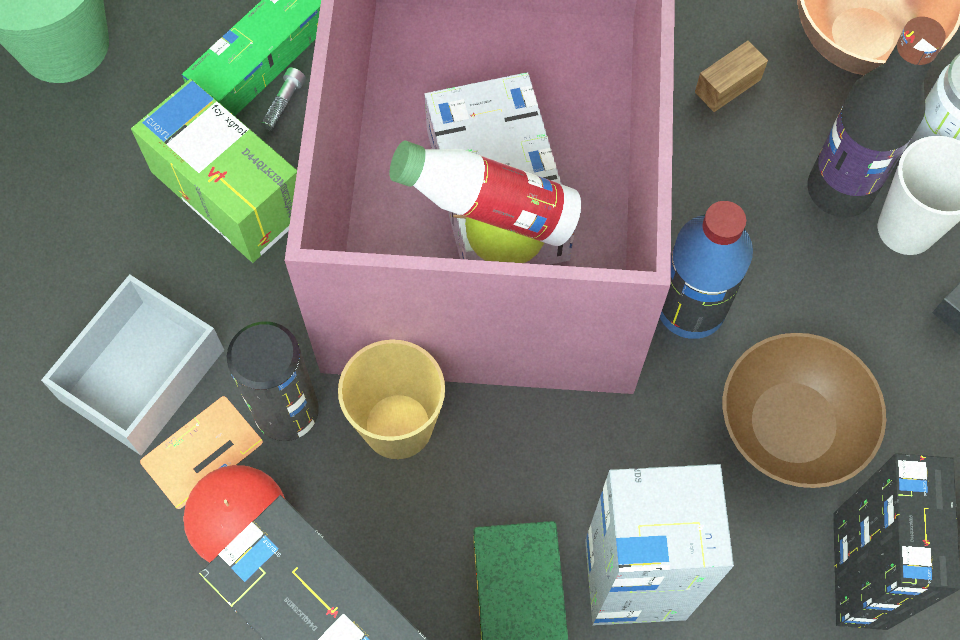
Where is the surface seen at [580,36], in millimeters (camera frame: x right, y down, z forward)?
(93, -263, 1206)

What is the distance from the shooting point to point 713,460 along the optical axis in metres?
1.054

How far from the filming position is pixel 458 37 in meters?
1.206

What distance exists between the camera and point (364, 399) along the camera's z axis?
1.042 meters

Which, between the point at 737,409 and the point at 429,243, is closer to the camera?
the point at 737,409

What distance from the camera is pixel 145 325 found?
3.590 feet

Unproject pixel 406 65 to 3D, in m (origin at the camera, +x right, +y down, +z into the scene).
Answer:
(-0.067, -0.233, 1.194)

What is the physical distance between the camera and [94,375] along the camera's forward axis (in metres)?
1.077

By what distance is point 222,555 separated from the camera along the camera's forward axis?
72.4cm

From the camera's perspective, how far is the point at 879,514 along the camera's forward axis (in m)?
0.910

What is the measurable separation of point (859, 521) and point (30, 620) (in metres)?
0.633

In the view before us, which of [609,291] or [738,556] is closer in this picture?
[609,291]

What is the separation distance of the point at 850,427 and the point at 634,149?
293mm

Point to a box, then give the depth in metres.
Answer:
[897,543], 0.864 metres

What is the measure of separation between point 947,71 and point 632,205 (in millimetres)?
274

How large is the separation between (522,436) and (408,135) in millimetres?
297

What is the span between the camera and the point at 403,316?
0.955 m
